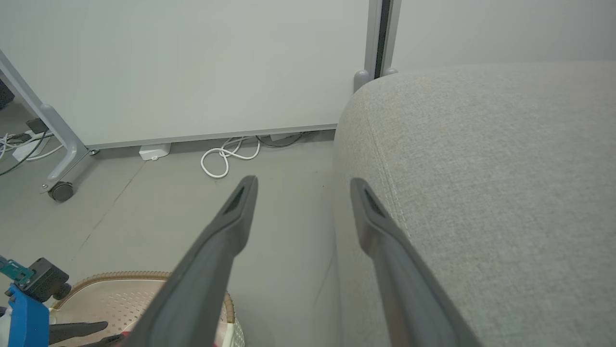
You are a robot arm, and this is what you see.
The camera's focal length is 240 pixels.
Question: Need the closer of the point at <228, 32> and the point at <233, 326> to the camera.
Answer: the point at <233, 326>

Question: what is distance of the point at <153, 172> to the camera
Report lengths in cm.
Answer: ~77.2 centimeters

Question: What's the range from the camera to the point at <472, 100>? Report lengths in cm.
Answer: ~24.4 centimeters

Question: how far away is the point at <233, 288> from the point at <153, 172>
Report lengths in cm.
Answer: ~51.4 centimeters

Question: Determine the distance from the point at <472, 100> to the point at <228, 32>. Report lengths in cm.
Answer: ~54.8 centimeters

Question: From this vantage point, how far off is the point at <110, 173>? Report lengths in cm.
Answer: ~78.8 centimeters

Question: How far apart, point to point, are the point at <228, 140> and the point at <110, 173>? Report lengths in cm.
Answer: ~41.4 centimeters

